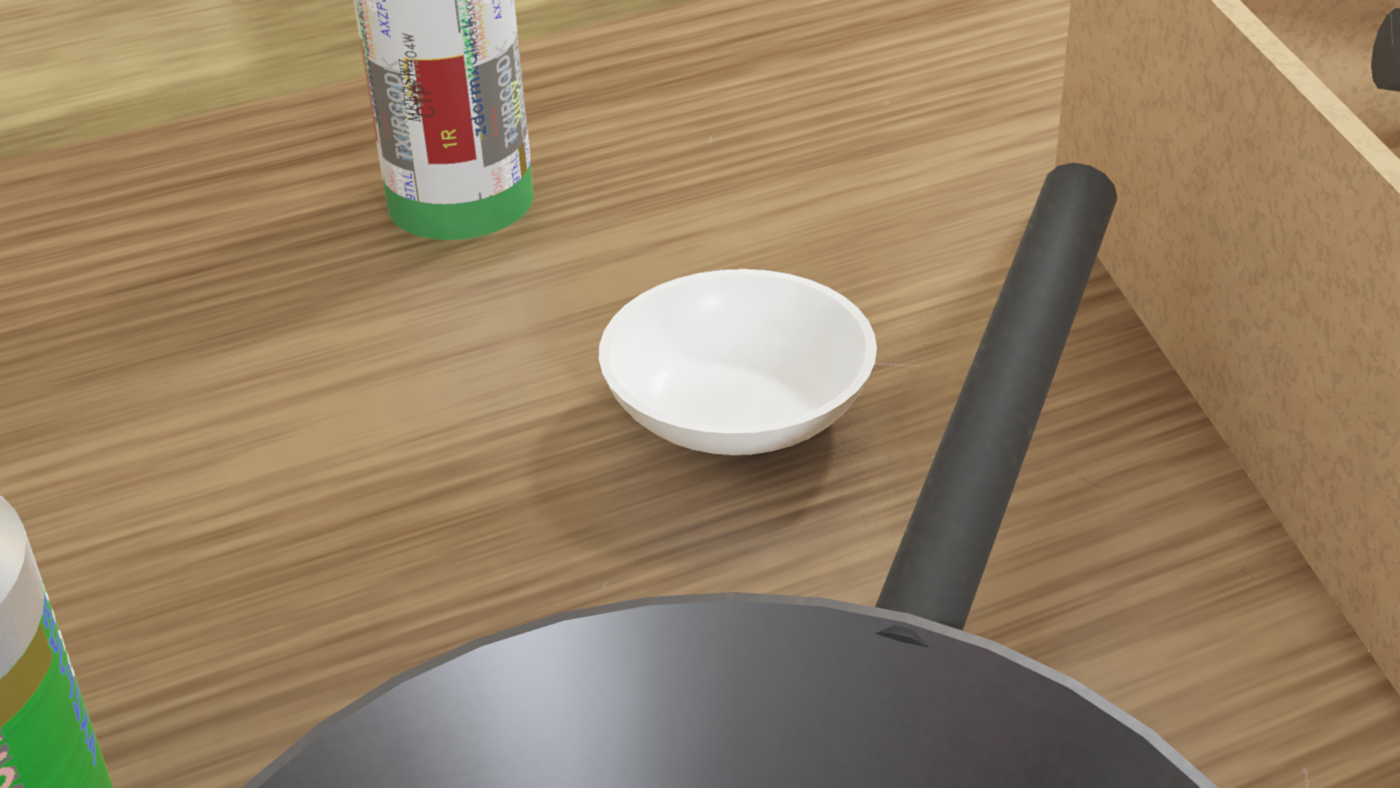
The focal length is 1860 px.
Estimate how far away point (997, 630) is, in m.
0.492
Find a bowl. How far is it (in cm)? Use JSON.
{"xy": [737, 360], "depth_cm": 58.5}
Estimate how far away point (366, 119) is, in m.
0.726
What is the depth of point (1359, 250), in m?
0.455
